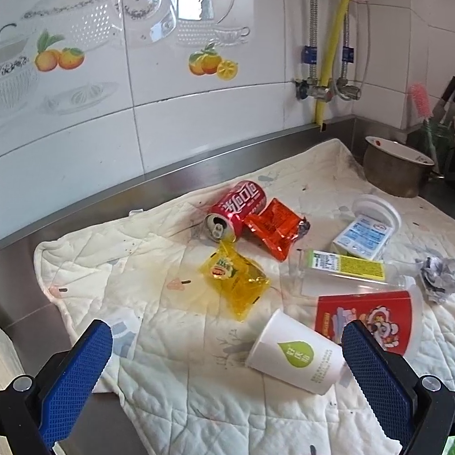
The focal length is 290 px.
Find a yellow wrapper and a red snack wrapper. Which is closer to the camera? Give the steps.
Yellow wrapper: at (238, 278), depth ≈ 32.9 cm
Red snack wrapper: at (276, 225), depth ≈ 42.6 cm
Compare the depths: 32.9 < 42.6
Answer: yellow wrapper
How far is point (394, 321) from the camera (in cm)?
24.3
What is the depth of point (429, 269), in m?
0.34
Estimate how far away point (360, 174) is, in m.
0.66
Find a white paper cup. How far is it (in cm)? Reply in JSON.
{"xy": [287, 351], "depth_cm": 24.0}
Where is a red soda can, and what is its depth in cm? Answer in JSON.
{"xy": [246, 198], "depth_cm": 45.3}
